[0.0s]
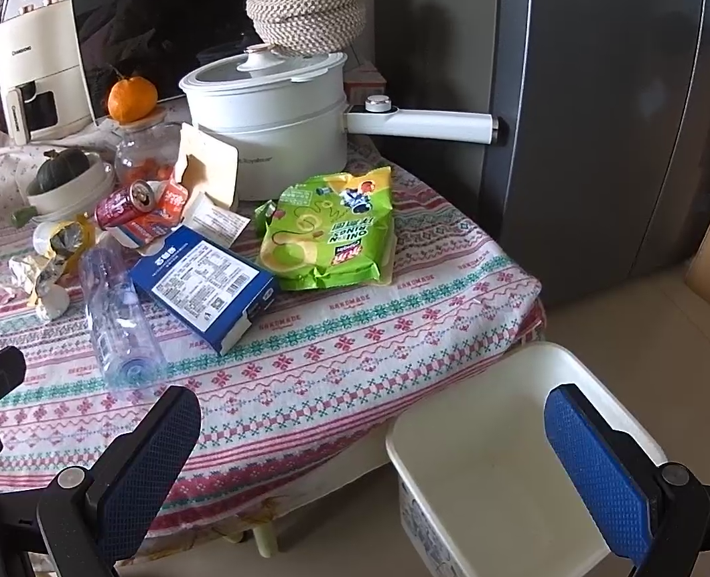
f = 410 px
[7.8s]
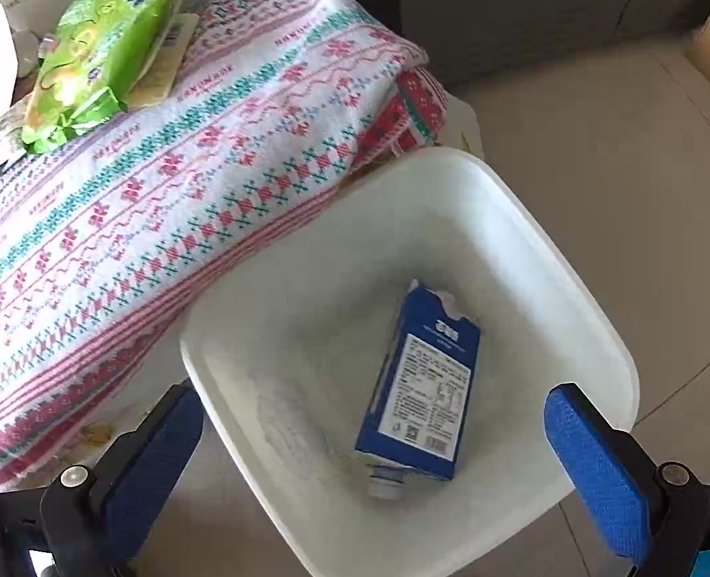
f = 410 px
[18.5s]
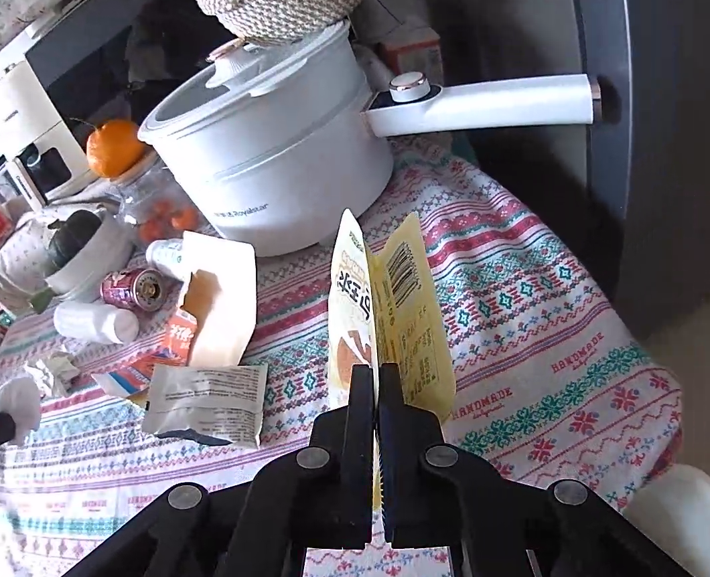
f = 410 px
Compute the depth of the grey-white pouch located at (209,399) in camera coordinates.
Roughly 302 millimetres.
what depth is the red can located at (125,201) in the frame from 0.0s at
Roughly 491 millimetres.
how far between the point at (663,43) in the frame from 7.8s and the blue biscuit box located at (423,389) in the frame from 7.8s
Looks like 841 millimetres.
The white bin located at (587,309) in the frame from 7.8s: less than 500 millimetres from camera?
yes
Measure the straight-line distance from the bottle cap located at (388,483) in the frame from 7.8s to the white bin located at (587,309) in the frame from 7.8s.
Somewhere around 244 millimetres.
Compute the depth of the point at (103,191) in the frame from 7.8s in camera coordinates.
Around 219 millimetres.
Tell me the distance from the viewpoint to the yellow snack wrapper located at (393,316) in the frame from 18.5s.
Its depth is about 142 millimetres.
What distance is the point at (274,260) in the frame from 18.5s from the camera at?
About 426 millimetres.
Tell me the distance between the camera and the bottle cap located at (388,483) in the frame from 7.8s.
Close to 354 millimetres.
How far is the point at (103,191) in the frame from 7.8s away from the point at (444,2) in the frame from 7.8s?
roughly 389 millimetres
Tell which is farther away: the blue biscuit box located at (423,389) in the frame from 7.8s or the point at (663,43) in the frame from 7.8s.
The point at (663,43) in the frame from 7.8s sits farther back.
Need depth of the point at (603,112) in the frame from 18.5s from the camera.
I'd estimate 288 millimetres.
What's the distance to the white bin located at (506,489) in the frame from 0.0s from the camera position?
I'd estimate 421 millimetres.
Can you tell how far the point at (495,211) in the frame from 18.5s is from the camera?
366 millimetres or so.
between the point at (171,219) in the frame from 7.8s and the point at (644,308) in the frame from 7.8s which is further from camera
The point at (644,308) in the frame from 7.8s is farther.
